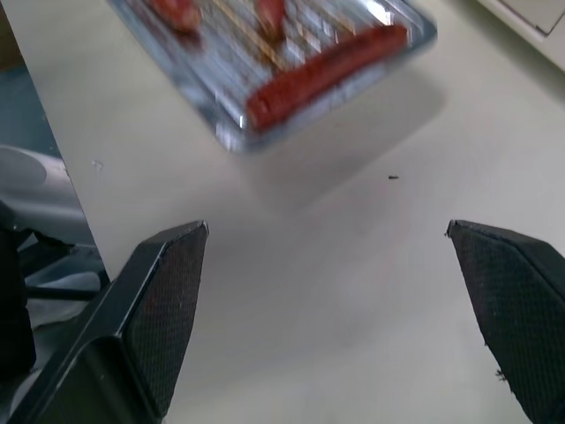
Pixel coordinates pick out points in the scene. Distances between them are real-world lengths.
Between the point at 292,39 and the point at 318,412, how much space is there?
0.210 m

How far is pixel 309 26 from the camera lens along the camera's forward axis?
8.78 inches

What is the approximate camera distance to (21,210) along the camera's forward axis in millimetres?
385

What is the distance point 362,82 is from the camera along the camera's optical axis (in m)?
0.190

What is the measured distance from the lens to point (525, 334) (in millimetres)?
69

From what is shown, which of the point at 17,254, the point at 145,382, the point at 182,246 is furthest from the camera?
the point at 17,254

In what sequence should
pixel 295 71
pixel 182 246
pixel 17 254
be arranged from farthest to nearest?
pixel 17 254 > pixel 295 71 > pixel 182 246

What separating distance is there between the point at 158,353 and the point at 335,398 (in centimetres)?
10.5

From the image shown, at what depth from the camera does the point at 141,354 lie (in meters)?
0.060

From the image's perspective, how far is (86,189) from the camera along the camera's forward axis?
0.676 ft

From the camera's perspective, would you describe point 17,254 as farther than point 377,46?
Yes

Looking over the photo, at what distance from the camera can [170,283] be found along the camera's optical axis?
0.073 meters

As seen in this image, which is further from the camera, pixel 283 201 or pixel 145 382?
pixel 283 201

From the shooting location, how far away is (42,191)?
41.1 cm

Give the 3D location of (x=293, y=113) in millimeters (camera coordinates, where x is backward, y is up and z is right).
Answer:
(-180, 51, 8)

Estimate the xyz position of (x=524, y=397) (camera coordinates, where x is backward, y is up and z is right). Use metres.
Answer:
(-0.068, -0.037, 0.049)

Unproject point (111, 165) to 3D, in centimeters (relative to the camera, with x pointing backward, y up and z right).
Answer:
(-21.3, 2.8, -10.3)

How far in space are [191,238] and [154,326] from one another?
28 mm

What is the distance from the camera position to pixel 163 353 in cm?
6.8

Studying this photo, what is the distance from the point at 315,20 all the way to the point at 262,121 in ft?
0.315

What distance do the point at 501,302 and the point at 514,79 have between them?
21.7 centimetres

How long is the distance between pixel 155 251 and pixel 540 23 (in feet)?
0.796
